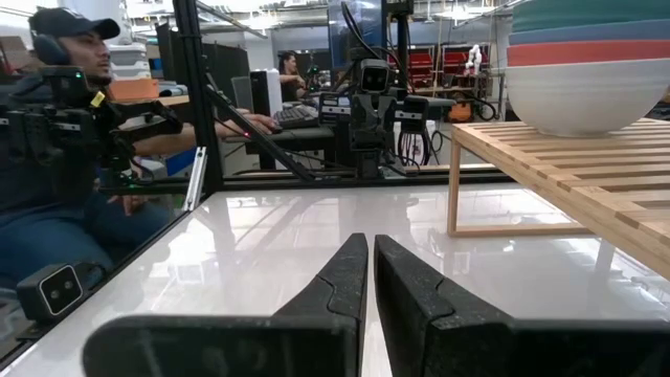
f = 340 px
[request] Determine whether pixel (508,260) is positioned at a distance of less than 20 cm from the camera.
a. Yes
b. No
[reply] b. No
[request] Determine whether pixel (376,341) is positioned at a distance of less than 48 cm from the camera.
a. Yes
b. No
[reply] a. Yes
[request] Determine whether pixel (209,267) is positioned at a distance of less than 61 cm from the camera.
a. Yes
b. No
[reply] a. Yes
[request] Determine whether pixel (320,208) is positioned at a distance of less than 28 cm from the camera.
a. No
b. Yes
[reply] a. No
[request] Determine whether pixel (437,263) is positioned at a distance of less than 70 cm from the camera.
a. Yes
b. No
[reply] a. Yes
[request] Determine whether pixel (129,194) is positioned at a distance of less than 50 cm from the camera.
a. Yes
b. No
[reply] b. No
